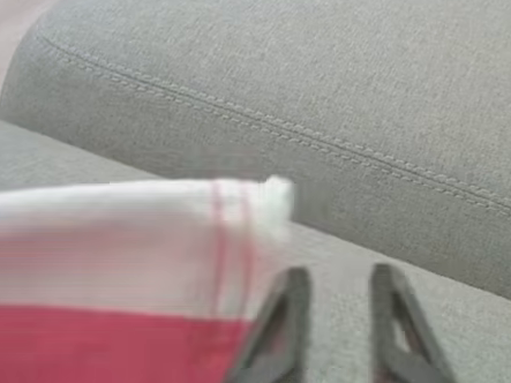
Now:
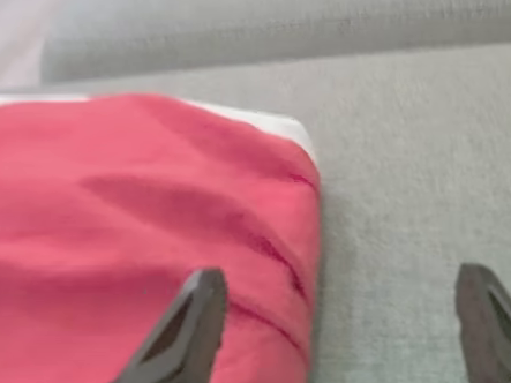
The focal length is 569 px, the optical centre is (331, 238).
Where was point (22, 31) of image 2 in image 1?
out of view
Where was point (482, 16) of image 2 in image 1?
out of view
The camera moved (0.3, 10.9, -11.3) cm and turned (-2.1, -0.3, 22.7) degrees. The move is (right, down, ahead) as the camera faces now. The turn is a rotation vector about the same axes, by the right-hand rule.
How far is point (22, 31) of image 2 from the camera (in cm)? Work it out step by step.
Same point in image 1: out of view, so can't triangulate
Depth ≈ 141.0 cm
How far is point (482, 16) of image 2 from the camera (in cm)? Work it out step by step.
Same point in image 1: out of view, so can't triangulate
Depth ≈ 44.1 cm
